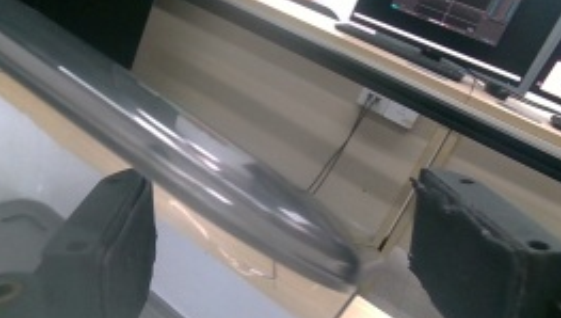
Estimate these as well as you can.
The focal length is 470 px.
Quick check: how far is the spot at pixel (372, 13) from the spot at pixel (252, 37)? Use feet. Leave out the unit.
1.6
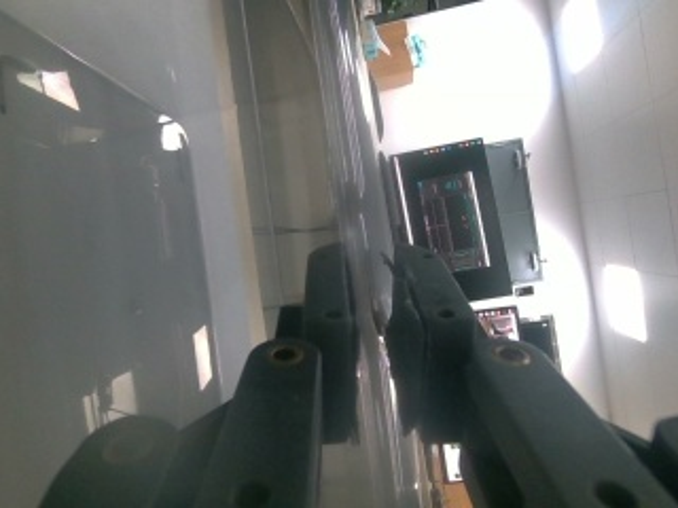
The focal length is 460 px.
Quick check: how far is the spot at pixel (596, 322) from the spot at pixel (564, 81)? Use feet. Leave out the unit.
7.0
